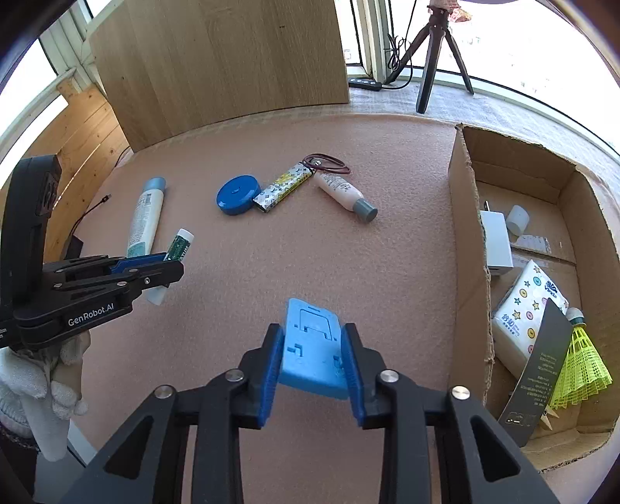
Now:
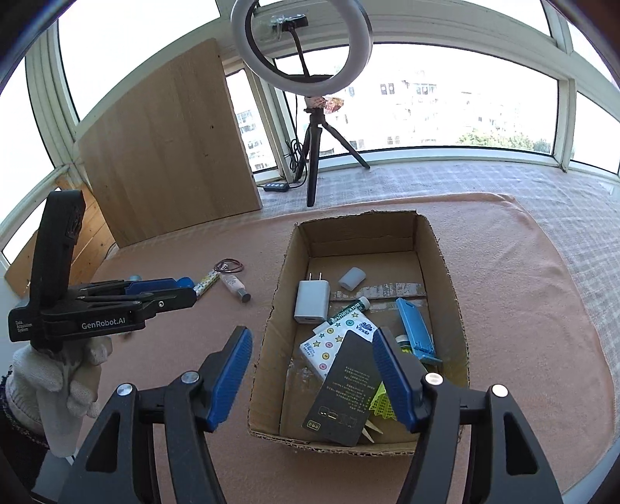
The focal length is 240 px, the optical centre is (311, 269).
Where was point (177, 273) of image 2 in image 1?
[226, 173]
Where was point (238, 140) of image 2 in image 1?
[333, 12]
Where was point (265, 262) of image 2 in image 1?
[383, 167]
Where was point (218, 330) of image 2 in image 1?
[319, 265]
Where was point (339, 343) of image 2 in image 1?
[539, 313]
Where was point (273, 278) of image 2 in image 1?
[403, 193]
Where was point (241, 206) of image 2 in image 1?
[322, 96]
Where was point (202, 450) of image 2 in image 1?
on the gripper
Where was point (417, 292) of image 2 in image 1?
[568, 257]
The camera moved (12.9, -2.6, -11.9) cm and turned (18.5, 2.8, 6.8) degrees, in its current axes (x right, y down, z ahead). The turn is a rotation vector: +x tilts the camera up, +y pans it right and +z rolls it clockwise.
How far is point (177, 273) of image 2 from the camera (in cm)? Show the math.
In image 1: (226, 173)
Lens distortion: too large to triangulate
Depth: about 41.9 cm
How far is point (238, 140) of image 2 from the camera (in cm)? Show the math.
In image 1: (333, 12)
Lens distortion: too large to triangulate
Depth: about 41.2 cm
